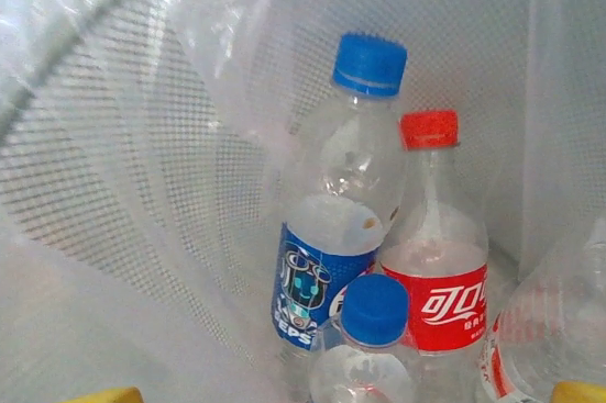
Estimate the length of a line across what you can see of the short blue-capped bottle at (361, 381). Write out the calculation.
True size ≈ 5.4 cm
Edge pixels: (310, 377), (417, 386)
Size in the image = √((417 − 310)² + (386 − 377)²) = 107 px
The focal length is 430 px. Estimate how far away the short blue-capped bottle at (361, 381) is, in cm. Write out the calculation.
Distance from the camera = focal length × true size / size in the image = 430 × 5.4 / 107 = 21.7 cm
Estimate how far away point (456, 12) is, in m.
0.206
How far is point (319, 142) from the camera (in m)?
0.208
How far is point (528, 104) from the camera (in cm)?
22.9
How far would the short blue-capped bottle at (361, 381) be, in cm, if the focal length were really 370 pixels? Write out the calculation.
Distance from the camera = focal length × true size / size in the image = 370 × 5.4 / 107 = 18.7 cm
